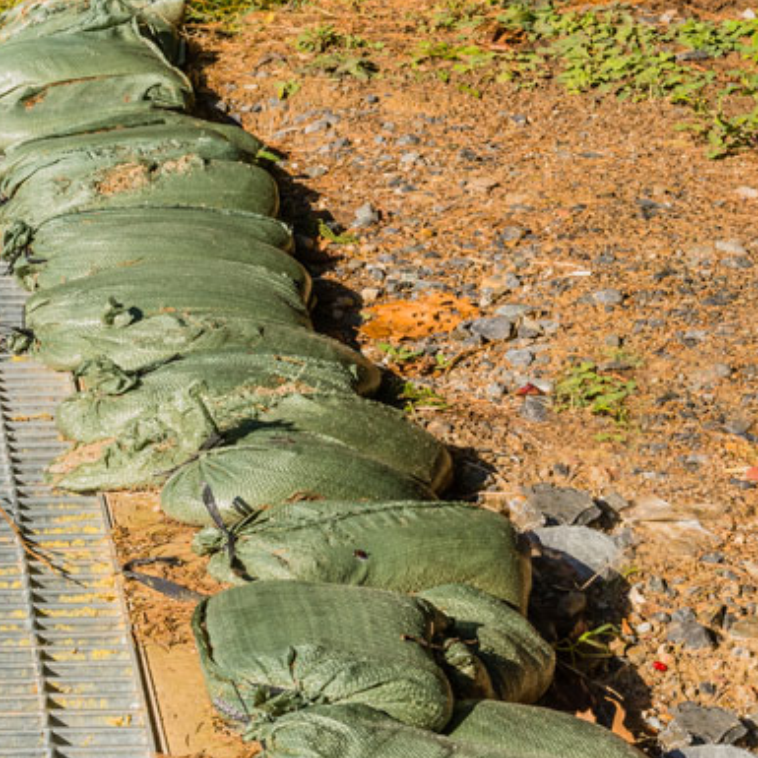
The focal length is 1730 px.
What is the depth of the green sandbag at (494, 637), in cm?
354.1
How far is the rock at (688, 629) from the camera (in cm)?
391.4
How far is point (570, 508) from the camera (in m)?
4.328
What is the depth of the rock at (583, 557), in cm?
418.8
